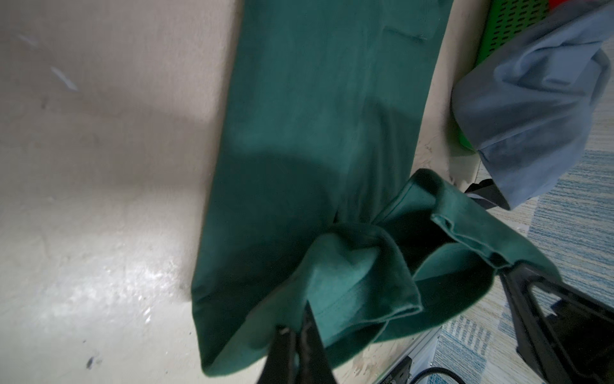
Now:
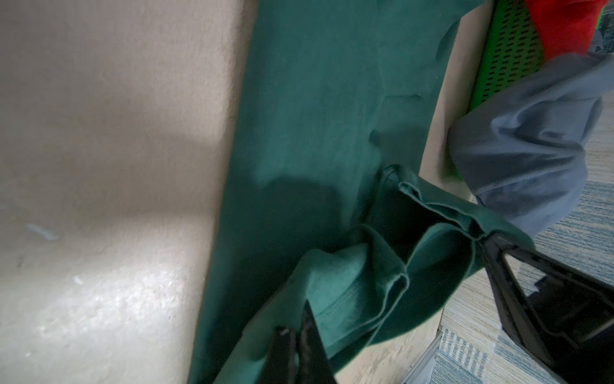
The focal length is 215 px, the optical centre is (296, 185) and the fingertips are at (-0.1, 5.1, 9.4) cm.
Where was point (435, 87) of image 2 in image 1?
[438, 31]
